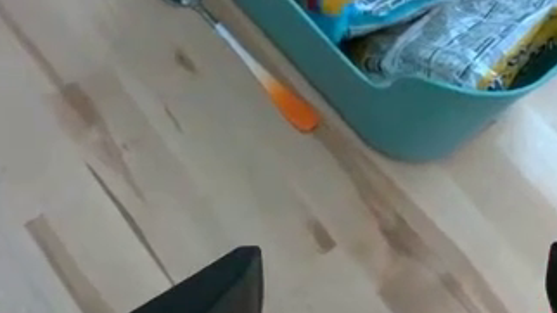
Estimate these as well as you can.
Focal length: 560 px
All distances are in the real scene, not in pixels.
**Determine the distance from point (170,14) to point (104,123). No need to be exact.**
0.09 meters

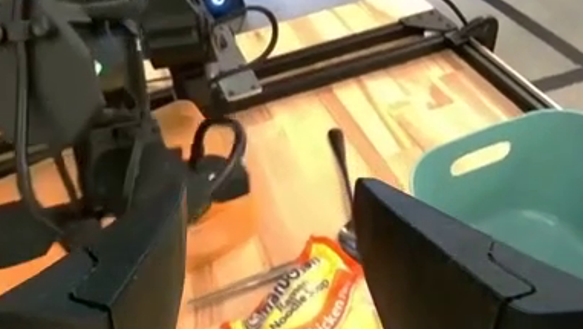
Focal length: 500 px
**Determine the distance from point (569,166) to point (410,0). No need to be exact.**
0.44 meters

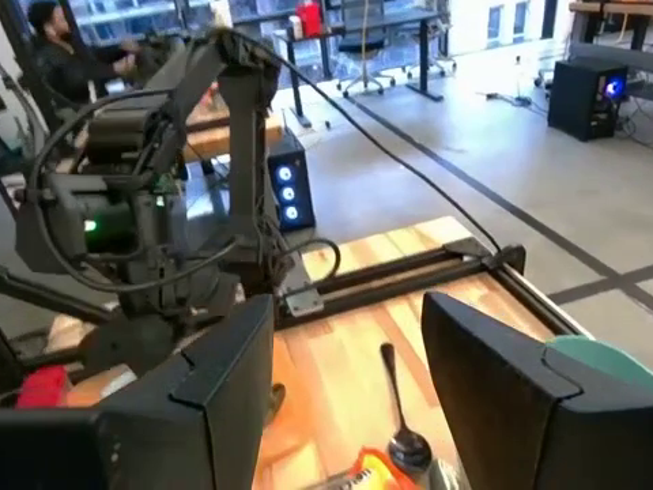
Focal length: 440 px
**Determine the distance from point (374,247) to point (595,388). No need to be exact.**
0.77 meters

